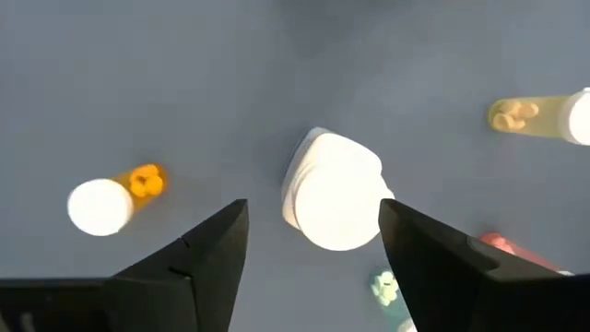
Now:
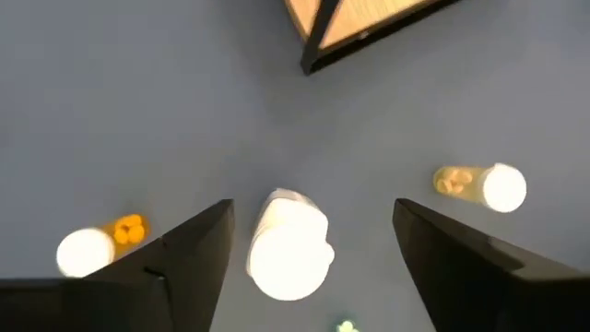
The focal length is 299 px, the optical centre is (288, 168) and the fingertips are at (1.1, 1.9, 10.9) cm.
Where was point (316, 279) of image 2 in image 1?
[370, 228]
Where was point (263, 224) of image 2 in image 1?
[307, 164]
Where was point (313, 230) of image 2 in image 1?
[363, 169]
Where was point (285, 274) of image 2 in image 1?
[336, 222]
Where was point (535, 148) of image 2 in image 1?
out of view
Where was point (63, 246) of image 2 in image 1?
[74, 199]
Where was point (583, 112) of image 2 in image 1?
out of view
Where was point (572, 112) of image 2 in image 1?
out of view
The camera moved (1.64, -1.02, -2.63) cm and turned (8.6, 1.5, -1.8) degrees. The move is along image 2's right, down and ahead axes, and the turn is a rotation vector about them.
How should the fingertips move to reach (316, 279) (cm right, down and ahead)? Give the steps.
Match in image 1: (370, 228)
Lens distortion: small
Without the rotation = (370, 228) rotated by (-8.6, -1.5, 1.8) degrees = (362, 278)
Disparity in x = 362 − 316 = 46 px
Pixels from centre = 362 − 288 = 74 px
Depth = (focal length × move right − pixels from centre × move ahead) ÷ disparity = (299 × 1.64 − 74 × (-2.63)) ÷ 46 = (490.36 − (-194.62)) ÷ 46 = 684.98 ÷ 46 = 14.9 cm
Right of the camera = (x − centre x) × depth ÷ focal length = (316 − 288) × 14.9 ÷ 299 = 1.4 cm
Down from the camera = (y − centre y) × depth ÷ focal length = (279 − 168) × 14.9 ÷ 299 = 5.5 cm
Offset = (right, down, depth) − fingertips = (1.4, 5.5, 14.9) − (1.1, 1.9, 10.9) = (0.3, 3.6, 4.0) cm
Is that point where the fingertips would close? no
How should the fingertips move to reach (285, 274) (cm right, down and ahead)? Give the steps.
Match in image 1: (336, 222)
Lens distortion: small
Without the rotation = (336, 222) rotated by (-8.6, -1.5, 1.8) degrees = (327, 271)
Disparity in x = 327 − 285 = 42 px
Pixels from centre = 327 − 288 = 39 px
Depth = (focal length × move right − pixels from centre × move ahead) ÷ disparity = (299 × 1.64 − 39 × (-2.63)) ÷ 42 = (490.36 − (-102.57)) ÷ 42 = 592.93 ÷ 42 = 14.1 cm
Right of the camera = (x − centre x) × depth ÷ focal length = (285 − 288) × 14.1 ÷ 299 = -0.1 cm
Down from the camera = (y − centre y) × depth ÷ focal length = (274 − 168) × 14.1 ÷ 299 = 5.0 cm
Offset = (right, down, depth) − fingertips = (-0.1, 5.0, 14.1) − (1.1, 1.9, 10.9) = (-1.2, 3.1, 3.2) cm
Is that point where the fingertips would close? no
